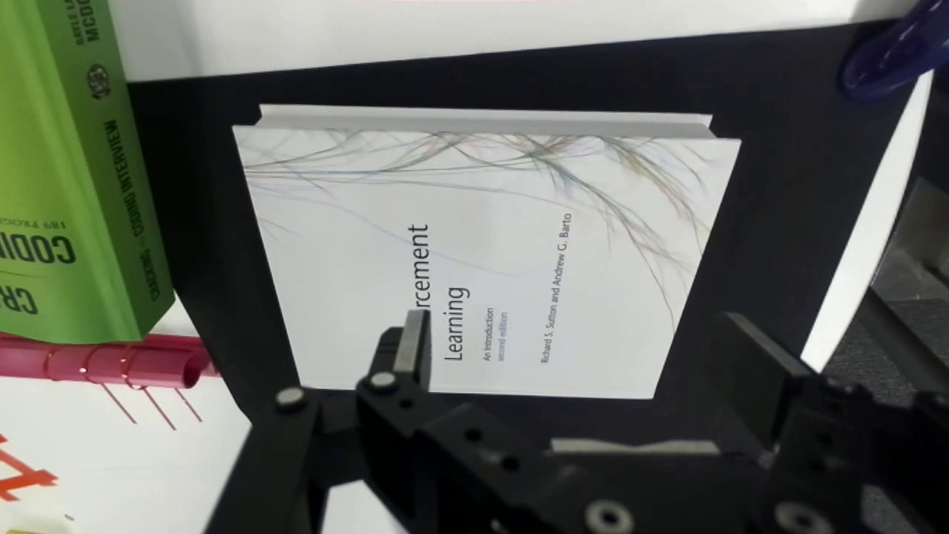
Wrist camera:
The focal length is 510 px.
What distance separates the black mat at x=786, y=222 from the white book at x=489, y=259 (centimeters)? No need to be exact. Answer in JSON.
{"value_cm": 18}
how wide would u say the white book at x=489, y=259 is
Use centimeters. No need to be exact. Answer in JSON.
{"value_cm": 24}
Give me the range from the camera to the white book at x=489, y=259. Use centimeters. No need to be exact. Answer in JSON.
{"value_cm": 28}
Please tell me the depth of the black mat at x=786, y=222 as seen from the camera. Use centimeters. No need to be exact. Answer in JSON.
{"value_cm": 30}
